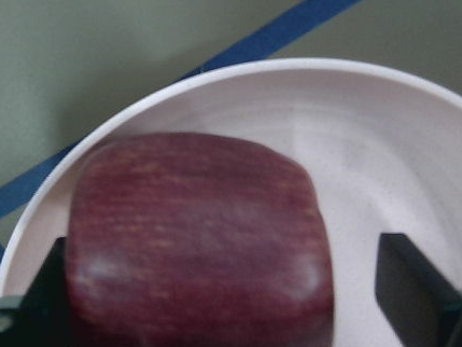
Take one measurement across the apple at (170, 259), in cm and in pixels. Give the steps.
Real size: about 6.0 cm
Opposite edges: (66, 259), (330, 259)
Apparent size = 330 - 66 = 264 px
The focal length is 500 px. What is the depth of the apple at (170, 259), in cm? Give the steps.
Depth = focal length * real size / apparent size = 500 * 6.0 / 264 = 11.4 cm
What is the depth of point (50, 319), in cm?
11.0
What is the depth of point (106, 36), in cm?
16.6
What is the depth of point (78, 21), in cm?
16.4
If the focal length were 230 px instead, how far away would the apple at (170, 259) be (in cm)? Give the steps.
Depth = focal length * real size / apparent size = 230 * 6.0 / 264 = 5.2 cm
